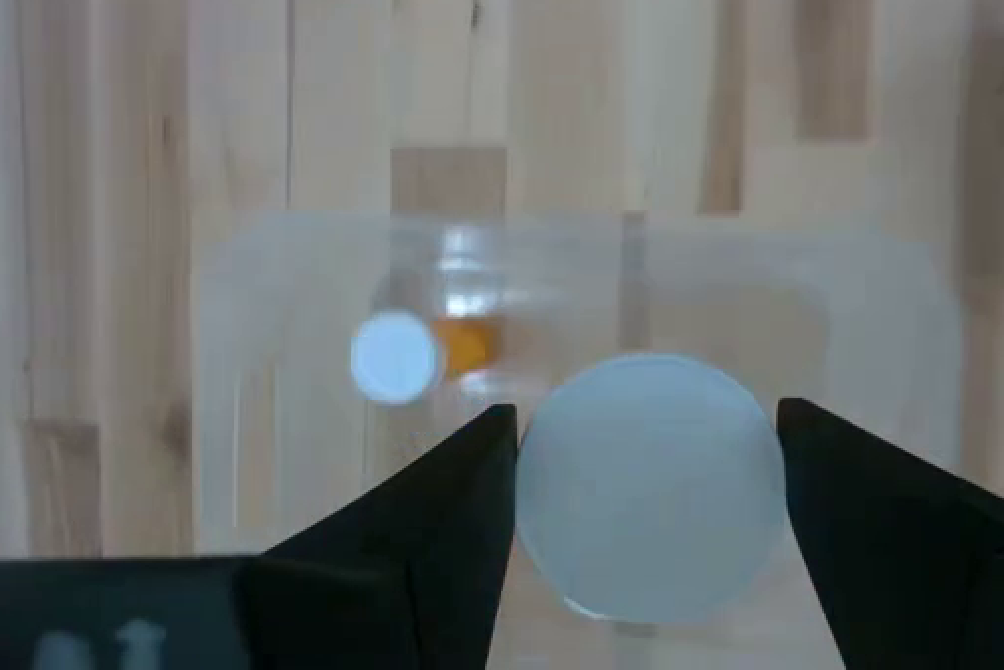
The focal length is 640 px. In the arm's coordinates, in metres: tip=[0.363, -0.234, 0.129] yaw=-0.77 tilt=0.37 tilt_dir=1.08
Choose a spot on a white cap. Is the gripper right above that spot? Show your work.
White cap: at (642, 476)
Where the gripper would land: (645, 432)
Offset right in the image ~ -0.001 m
Offset up in the image ~ -0.006 m
Image right, in the arm's axes = (cos(yaw), sin(yaw)) = (cos(-0.77), sin(-0.77)) = (0.718, -0.696)
Image up, in the arm's axes = (-sin(yaw), cos(yaw)) = (0.696, 0.718)
Move = offset right * image right + offset up * image up = -0.001 * (0.718, -0.696) + (-0.006) * (0.696, 0.718) = (-0.005, -0.004) m
New position = tip + move = (0.363, -0.234) + (-0.005, -0.004) = (0.358, -0.238) m
Length of the move = sqrt((-0.005)**2 + (-0.004)**2) = 0.006 m
Lined up (within 0.02 m)? 0.006 < 0.02, so yes
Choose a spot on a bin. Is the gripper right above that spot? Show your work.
Bin: at (264, 314)
Where the gripper would land: (645, 432)
Offset right in the image ~ -0.155 m
Offset up in the image ~ 0.023 m
Image right, in the arm's axes = (cos(yaw), sin(yaw)) = (cos(-0.77), sin(-0.77)) = (0.718, -0.696)
Image up, in the arm's axes = (-sin(yaw), cos(yaw)) = (0.696, 0.718)
Move = offset right * image right + offset up * image up = -0.155 * (0.718, -0.696) + 0.023 * (0.696, 0.718) = (-0.095, 0.124) m
New position = tip + move = (0.363, -0.234) + (-0.095, 0.124) = (0.268, -0.110) m
Length of the move = sqrt((-0.095)**2 + 0.124**2) = 0.156 m
Lined up (within 0.02 m)? 0.156 >= 0.02, so no
